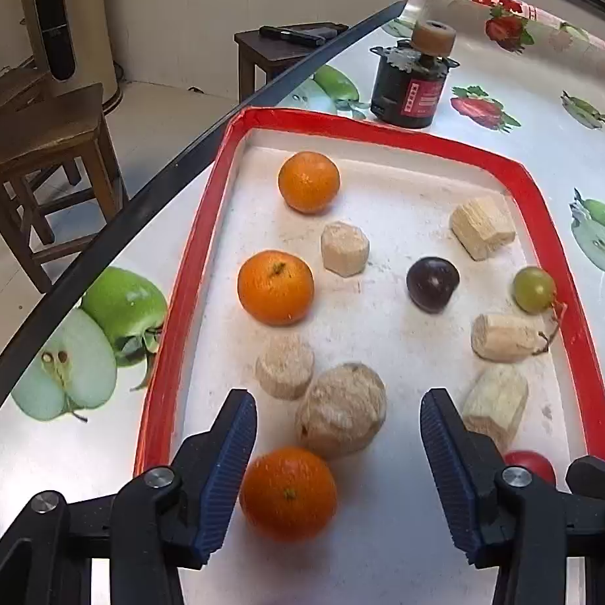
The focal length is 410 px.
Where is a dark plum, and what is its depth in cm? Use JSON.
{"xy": [431, 284], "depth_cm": 19.8}
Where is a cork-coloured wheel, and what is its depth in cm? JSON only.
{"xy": [433, 37], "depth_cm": 25.7}
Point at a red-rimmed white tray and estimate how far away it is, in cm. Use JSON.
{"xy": [186, 271], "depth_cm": 16.9}
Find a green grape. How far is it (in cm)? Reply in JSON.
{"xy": [534, 289], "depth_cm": 21.1}
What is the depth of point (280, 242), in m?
0.219
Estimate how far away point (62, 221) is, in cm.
114.6
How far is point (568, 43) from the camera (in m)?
0.445
